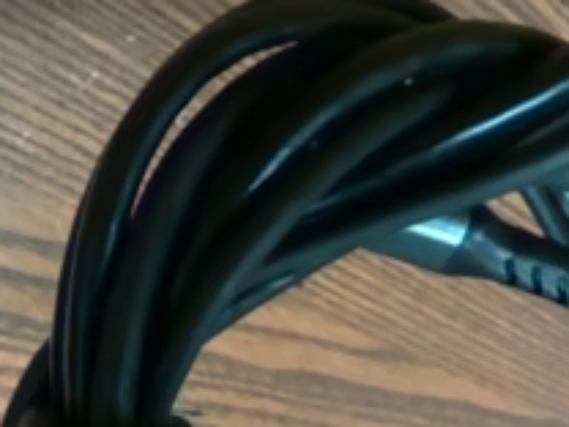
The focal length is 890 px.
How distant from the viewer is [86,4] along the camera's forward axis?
0.167 meters

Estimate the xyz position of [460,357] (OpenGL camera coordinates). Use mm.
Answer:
(50, -41, -277)

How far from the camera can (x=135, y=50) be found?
17.7 centimetres

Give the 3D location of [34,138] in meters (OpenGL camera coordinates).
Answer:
(-0.052, 0.015, -0.178)

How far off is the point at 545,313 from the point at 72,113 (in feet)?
0.539

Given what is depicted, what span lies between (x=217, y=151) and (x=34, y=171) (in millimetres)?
100

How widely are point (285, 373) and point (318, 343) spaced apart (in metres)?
0.013

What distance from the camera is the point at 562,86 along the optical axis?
0.100 meters

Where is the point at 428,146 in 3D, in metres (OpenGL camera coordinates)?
(0.015, 0.007, -0.099)

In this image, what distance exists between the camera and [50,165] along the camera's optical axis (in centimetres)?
18.3

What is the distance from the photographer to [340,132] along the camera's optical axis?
9.7 cm

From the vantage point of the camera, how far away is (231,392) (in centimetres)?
24.7

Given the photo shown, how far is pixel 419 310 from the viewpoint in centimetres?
25.8

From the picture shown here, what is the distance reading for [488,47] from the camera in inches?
3.95

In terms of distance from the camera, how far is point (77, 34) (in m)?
0.169

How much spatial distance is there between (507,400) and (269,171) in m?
0.226
